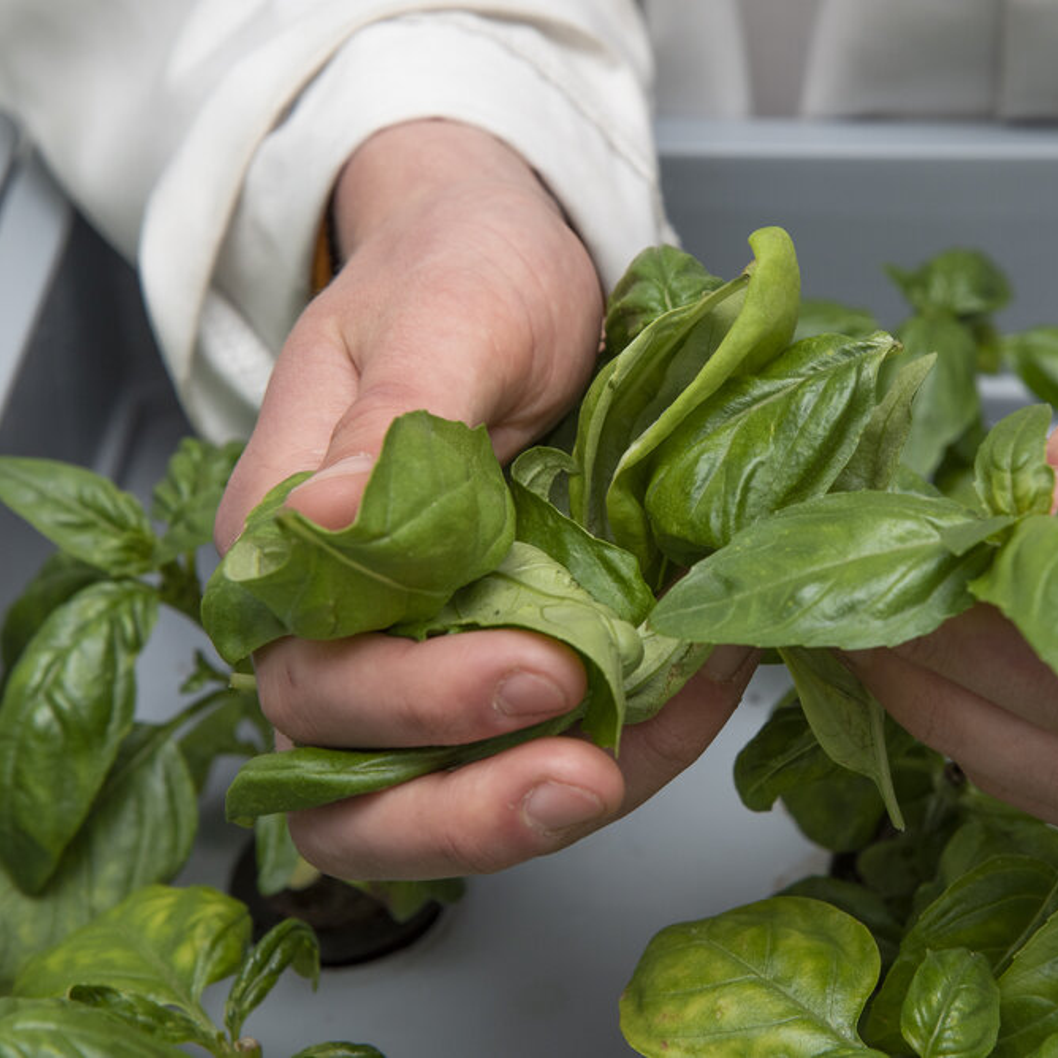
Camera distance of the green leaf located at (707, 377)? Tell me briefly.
Close to 0.465 metres.
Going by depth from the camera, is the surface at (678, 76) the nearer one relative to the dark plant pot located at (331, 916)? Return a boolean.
False
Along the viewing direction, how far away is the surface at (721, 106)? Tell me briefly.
Looks like 0.894 metres.
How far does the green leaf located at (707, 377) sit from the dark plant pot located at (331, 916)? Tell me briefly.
Straight line: 0.240 metres.
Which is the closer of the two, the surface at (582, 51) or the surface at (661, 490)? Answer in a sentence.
The surface at (661, 490) is the nearer one.
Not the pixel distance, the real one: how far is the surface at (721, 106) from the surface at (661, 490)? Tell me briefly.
About 0.454 metres.
